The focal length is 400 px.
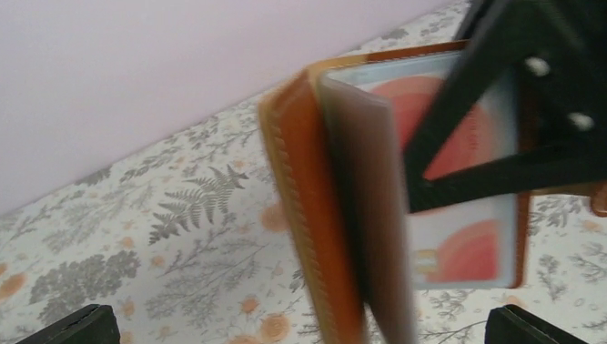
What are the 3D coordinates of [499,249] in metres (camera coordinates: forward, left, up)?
(0.152, -0.075, -0.030)

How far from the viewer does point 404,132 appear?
14.3 cm

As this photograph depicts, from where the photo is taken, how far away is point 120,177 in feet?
1.905

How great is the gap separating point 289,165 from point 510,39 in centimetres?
7.6

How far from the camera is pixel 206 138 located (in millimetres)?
622

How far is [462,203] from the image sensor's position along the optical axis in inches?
5.83

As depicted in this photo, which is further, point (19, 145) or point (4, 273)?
point (19, 145)

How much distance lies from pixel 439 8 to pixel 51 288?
860mm

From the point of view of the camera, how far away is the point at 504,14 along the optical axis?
11.1cm

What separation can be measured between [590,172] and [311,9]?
0.626m

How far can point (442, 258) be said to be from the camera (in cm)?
15.6

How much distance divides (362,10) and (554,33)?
2.260 ft

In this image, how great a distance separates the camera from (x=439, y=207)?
0.146 metres

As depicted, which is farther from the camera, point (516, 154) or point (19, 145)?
point (19, 145)

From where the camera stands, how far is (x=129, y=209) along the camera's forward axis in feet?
1.732

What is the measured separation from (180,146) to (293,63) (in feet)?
0.831

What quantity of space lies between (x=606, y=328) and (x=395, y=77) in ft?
1.183

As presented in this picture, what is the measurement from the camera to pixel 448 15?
824 mm

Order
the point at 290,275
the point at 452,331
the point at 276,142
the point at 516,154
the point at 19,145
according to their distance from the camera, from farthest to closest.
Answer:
the point at 19,145 > the point at 290,275 > the point at 452,331 > the point at 516,154 > the point at 276,142

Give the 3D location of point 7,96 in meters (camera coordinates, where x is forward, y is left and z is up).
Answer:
(0.483, 0.370, 0.095)

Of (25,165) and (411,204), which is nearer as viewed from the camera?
(411,204)

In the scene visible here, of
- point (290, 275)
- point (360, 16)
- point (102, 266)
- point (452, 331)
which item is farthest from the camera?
point (360, 16)

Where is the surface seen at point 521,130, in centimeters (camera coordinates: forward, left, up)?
(13.4, -7.4, 1.4)
